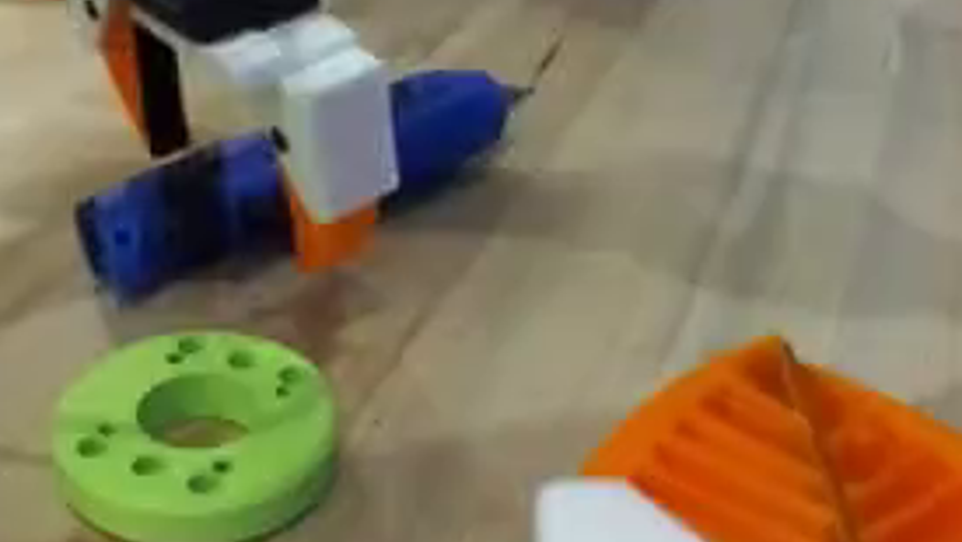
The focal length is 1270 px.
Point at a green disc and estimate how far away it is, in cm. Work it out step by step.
Pixel: (194, 438)
Opposite edges: (54, 442), (334, 442)
Apparent span = 334 - 54 = 280 px
True span ≈ 8.4 cm
Distance = focal length · true span / apparent span = 1270 · 8.4 / 280 = 38.1 cm
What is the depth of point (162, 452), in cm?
38.4
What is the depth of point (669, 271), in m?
0.52
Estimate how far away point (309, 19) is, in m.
0.41
